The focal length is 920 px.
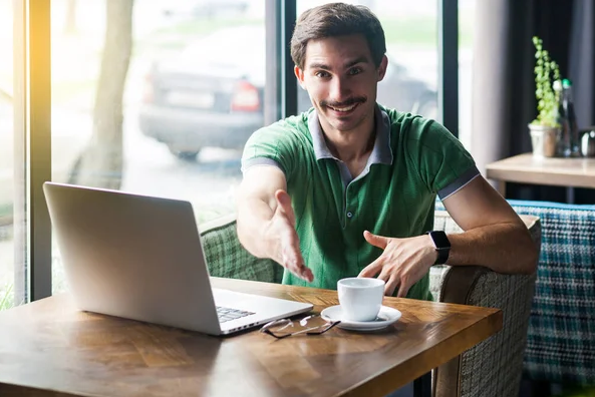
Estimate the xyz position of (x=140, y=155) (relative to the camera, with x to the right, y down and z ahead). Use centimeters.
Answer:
(-44, -12, 260)

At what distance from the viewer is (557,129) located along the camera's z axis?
386 centimetres

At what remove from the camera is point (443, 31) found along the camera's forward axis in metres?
4.34

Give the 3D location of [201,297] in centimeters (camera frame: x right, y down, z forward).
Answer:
(-16, 16, 153)

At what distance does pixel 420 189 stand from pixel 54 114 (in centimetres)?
93

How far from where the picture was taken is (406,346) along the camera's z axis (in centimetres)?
150

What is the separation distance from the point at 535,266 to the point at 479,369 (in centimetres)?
31

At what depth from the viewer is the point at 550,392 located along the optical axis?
3.14m

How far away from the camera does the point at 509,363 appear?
2.44 meters

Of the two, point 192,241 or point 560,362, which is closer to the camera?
point 192,241

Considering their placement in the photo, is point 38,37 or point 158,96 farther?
point 158,96

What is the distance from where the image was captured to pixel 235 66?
310cm

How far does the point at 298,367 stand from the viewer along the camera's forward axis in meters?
1.39

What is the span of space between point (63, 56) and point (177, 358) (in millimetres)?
1088

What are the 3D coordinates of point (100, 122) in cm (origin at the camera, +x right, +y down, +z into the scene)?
(-52, -20, 242)

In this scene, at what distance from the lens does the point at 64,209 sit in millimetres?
1683

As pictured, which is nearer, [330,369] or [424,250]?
[330,369]

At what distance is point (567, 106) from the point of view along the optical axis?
3880 millimetres

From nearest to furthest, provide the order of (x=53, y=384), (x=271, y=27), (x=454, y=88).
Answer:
(x=53, y=384), (x=271, y=27), (x=454, y=88)

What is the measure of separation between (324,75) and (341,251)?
1.49ft

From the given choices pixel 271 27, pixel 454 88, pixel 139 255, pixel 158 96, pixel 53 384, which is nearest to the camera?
pixel 53 384

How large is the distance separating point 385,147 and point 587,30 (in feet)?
7.92

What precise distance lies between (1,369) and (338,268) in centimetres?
108
